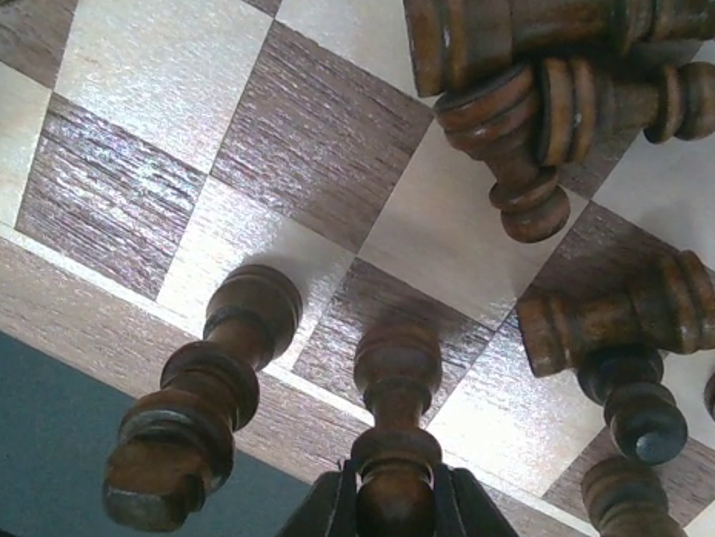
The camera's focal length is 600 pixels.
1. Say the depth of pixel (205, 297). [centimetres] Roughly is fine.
I'd estimate 12 centimetres.
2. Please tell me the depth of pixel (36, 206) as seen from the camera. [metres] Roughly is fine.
The depth is 0.12 metres.
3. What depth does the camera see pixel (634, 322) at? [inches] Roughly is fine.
4 inches from the camera.
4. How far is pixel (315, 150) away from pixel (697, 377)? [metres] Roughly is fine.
Close to 0.08 metres.
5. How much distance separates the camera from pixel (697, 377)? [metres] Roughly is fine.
That's 0.11 metres.
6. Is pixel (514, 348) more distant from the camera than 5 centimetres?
yes
